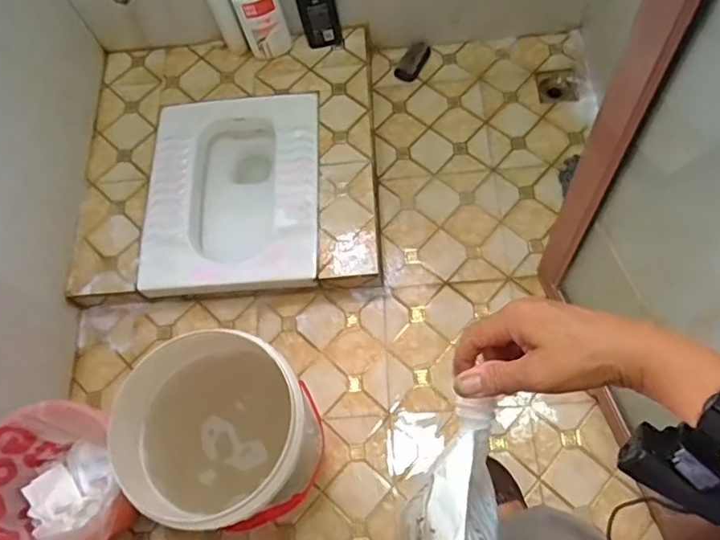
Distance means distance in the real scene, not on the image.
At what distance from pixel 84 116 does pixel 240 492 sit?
41.44 inches

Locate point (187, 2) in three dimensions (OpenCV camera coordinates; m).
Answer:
(-0.440, -0.687, 1.555)

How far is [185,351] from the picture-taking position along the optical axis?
1.04 meters

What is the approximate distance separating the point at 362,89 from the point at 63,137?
72.2 cm

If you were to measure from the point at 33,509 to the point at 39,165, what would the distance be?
707 mm

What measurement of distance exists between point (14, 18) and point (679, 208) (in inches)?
52.59

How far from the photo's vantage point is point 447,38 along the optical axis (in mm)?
1809

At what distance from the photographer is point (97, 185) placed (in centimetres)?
151.2

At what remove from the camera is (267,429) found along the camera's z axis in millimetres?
1080

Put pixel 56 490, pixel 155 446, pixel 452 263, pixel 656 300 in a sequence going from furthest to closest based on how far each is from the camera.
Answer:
pixel 452 263 → pixel 56 490 → pixel 155 446 → pixel 656 300

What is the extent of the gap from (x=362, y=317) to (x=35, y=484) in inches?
28.38

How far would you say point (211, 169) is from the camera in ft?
5.19

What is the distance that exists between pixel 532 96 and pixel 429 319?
2.175 ft

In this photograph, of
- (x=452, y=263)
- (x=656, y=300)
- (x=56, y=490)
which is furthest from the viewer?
(x=452, y=263)

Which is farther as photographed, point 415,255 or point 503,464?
point 415,255

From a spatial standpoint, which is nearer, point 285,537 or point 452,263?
point 285,537

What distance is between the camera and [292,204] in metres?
1.40

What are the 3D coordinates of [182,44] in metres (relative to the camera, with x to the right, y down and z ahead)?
(-0.475, -0.607, 1.634)

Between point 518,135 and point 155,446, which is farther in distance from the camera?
point 518,135

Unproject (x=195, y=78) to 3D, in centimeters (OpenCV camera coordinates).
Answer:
(-42.8, -50.2, 158.7)

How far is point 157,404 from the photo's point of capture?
105.4cm

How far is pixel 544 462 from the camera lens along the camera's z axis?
1.21 m

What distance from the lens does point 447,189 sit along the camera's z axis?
4.864ft
